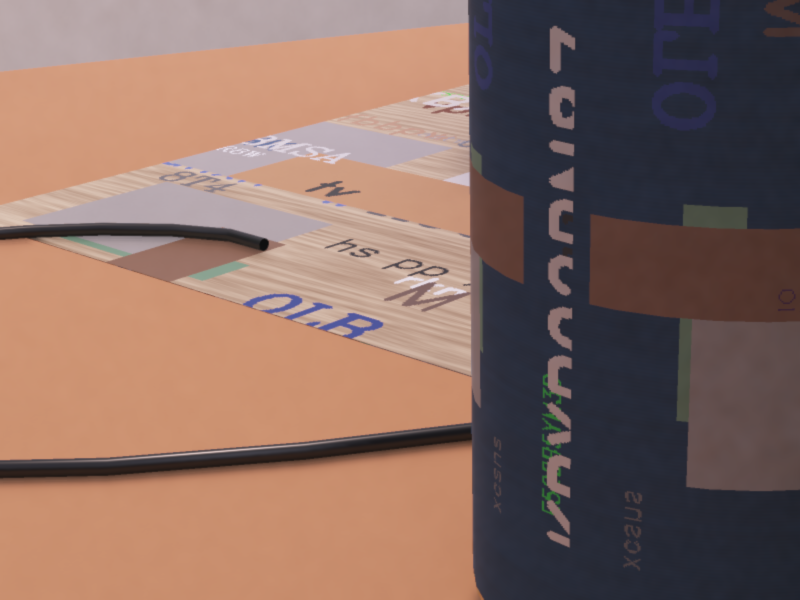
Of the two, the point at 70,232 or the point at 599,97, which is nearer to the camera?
the point at 599,97

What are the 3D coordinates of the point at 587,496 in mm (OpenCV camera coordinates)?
(25, 26, 237)

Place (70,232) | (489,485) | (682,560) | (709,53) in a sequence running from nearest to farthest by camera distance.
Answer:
(709,53), (682,560), (489,485), (70,232)

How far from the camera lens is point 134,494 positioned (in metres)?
0.314

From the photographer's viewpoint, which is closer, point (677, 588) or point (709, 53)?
point (709, 53)

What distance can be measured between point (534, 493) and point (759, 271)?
0.154 ft

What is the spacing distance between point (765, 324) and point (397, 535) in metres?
0.095

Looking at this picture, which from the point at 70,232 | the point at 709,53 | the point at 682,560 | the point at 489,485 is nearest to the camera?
the point at 709,53

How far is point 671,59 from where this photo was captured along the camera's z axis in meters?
0.213

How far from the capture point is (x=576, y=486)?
0.238 metres

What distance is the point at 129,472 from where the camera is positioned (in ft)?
1.050

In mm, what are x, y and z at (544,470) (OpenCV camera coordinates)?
(20, 23, 242)

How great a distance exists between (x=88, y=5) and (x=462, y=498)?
4.130 meters

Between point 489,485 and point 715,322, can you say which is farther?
point 489,485

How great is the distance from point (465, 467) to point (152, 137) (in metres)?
0.269

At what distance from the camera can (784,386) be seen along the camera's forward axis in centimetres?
22.4

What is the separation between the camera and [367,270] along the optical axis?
430 millimetres

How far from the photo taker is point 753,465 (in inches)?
8.95

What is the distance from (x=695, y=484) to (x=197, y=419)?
13.9 centimetres

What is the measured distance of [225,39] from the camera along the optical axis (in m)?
4.619

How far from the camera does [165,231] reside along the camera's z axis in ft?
1.502

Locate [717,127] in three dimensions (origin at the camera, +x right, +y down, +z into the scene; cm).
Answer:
(3.8, -2.1, 21.4)

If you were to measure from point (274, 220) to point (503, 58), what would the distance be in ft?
0.804
